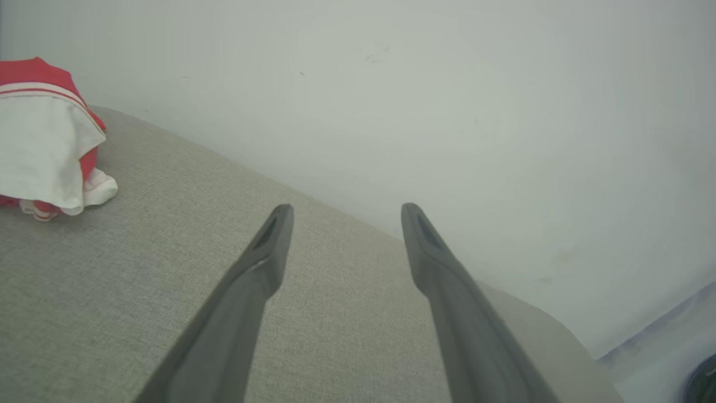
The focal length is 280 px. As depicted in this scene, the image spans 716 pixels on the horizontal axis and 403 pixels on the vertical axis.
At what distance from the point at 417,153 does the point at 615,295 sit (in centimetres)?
83.0

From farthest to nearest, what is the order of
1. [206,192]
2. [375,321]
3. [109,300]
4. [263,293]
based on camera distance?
[206,192]
[375,321]
[109,300]
[263,293]

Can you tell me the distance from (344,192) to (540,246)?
0.563 metres

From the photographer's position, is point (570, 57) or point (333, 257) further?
point (570, 57)

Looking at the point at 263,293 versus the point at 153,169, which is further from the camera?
the point at 153,169

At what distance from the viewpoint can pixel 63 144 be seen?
221 millimetres

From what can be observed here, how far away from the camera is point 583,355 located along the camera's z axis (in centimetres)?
53.8

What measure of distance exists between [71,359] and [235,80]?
521 millimetres

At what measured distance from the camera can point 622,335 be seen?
0.911m

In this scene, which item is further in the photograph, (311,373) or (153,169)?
(153,169)

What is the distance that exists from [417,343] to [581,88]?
62.6cm

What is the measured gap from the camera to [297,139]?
604 mm

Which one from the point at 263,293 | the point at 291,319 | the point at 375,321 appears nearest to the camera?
the point at 263,293

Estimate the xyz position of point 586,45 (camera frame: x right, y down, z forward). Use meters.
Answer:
(0.468, -0.299, 0.526)

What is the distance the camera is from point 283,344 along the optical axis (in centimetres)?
23.5

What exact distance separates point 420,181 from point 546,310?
0.633m

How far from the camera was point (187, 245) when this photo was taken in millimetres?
267

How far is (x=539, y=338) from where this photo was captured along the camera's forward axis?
1.654ft

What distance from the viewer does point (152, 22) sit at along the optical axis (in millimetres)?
504

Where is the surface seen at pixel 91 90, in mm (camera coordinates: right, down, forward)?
(-566, -220, 554)

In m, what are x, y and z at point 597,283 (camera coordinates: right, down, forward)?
(0.738, 0.278, 0.799)

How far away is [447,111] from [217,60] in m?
0.482

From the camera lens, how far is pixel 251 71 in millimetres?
545
